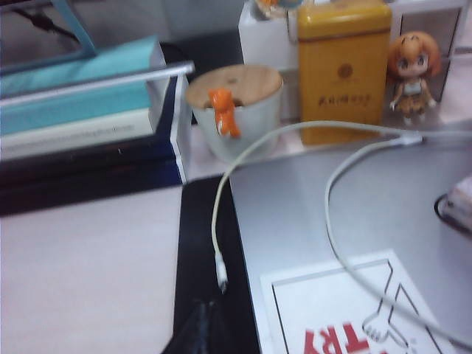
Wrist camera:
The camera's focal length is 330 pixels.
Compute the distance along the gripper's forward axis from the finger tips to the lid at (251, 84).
29.2 centimetres
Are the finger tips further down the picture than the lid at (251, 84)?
yes
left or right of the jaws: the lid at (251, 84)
right
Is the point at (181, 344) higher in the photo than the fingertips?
no
